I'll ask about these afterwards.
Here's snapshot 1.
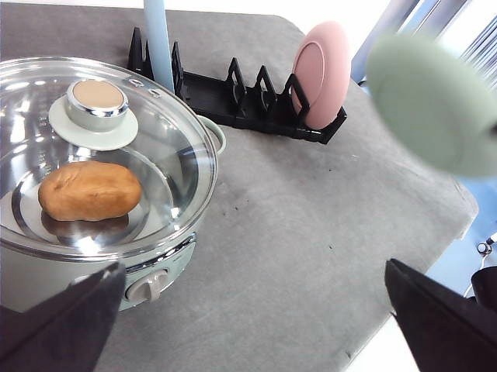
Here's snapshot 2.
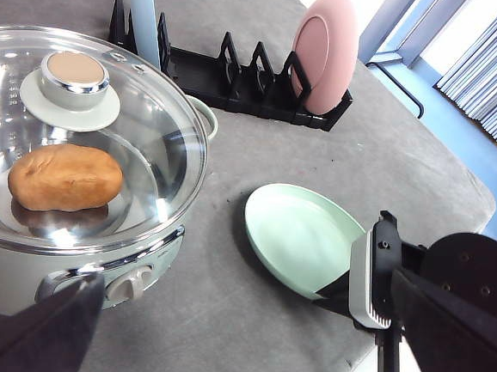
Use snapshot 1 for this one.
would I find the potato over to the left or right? left
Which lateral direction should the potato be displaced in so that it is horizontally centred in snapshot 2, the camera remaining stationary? right
